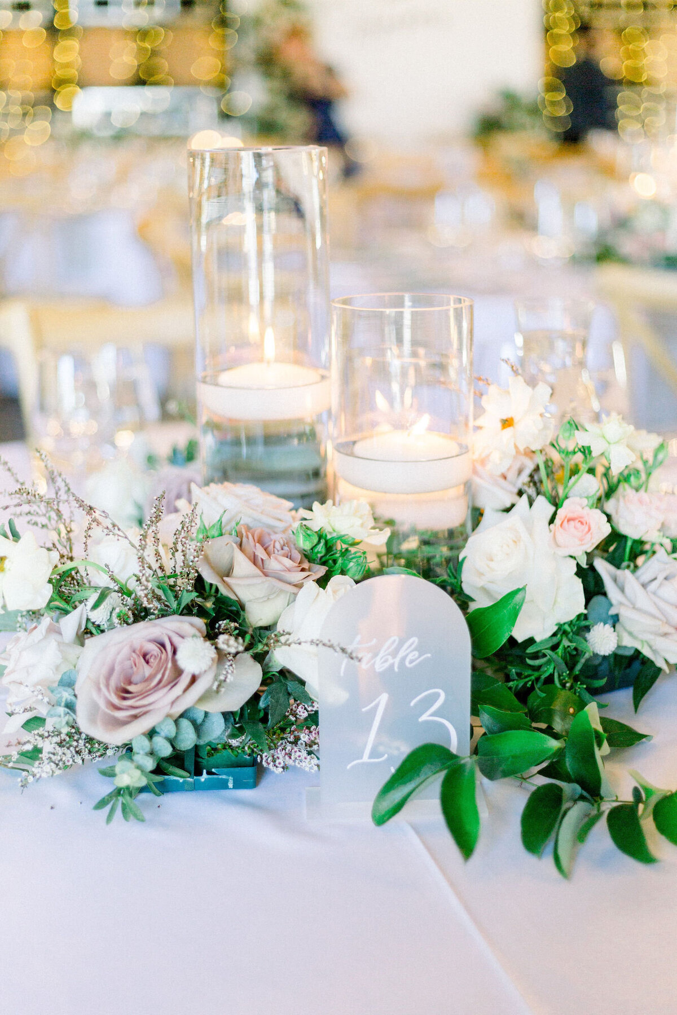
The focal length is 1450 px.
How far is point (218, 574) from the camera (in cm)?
94.8
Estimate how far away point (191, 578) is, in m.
0.936
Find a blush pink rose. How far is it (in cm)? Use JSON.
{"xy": [137, 678], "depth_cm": 89.0}
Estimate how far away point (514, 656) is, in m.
1.032
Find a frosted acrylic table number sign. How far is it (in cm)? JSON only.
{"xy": [388, 688], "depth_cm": 92.3}
